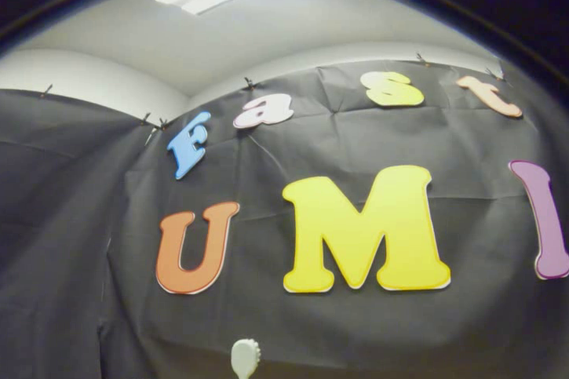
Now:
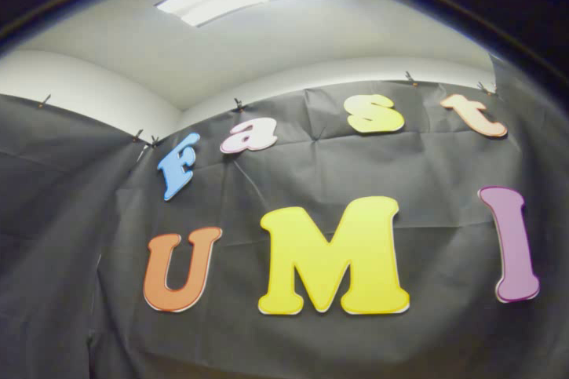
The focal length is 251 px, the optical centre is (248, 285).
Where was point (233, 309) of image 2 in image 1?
[255, 289]
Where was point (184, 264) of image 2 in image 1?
[200, 243]
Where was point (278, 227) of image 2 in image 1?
[302, 198]
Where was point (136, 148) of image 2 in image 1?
[144, 131]
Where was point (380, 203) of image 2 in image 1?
[411, 172]
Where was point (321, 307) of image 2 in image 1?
[354, 283]
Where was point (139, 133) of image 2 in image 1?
[146, 117]
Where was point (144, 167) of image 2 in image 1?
[154, 149]
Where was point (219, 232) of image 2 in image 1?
[236, 207]
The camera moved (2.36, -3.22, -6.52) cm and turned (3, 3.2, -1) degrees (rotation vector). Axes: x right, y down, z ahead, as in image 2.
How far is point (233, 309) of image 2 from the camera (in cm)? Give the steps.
Same point in image 1: (255, 289)
Lens distortion: small
Without the rotation = (255, 289) rotated by (-3, -3.2, 1) degrees = (241, 302)
Shift in x = 241 - 233 = 8 px, too small to triangulate
Estimated depth ~ 68.0 cm
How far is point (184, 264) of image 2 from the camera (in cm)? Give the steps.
Same point in image 1: (200, 243)
Lens distortion: too large to triangulate
Estimated depth ~ 82.1 cm
